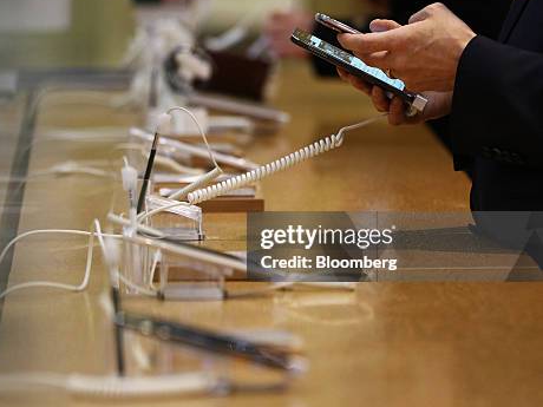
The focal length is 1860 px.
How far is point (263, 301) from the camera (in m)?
1.686
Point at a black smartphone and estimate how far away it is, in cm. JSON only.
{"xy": [358, 67], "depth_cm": 184.8}
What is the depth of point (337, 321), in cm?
165.2
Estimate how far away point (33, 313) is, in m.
1.694
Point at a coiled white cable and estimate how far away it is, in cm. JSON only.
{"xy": [276, 165], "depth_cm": 197.3}
